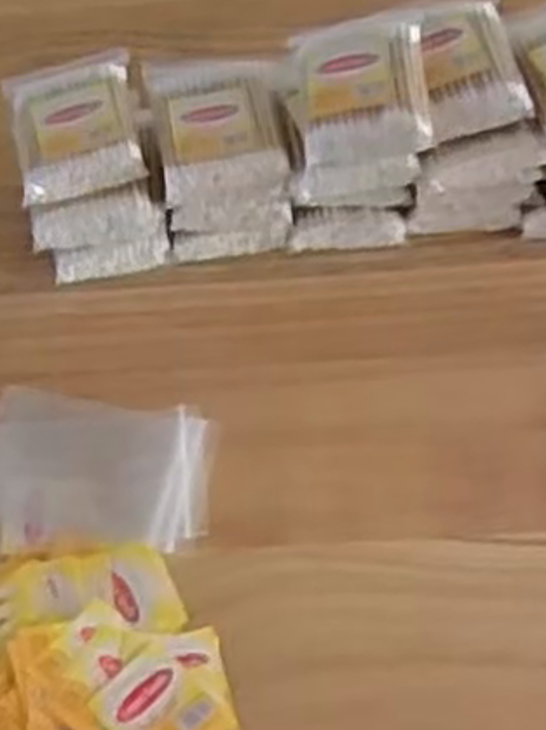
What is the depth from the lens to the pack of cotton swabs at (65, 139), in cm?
61.1
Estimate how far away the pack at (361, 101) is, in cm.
58.8
